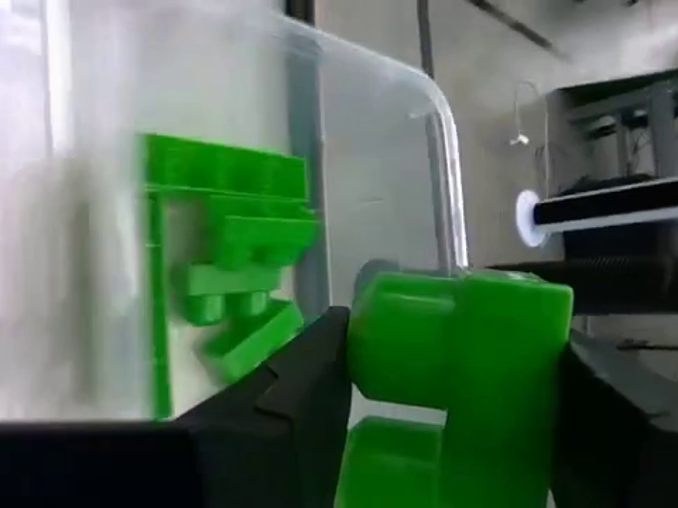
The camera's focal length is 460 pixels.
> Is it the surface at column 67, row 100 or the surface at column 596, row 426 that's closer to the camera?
surface at column 596, row 426
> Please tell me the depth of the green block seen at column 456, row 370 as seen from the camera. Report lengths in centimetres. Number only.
8.0
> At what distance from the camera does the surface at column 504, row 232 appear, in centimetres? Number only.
207.9
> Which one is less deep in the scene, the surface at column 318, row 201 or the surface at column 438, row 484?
surface at column 438, row 484
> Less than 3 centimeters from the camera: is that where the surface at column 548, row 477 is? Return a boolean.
false
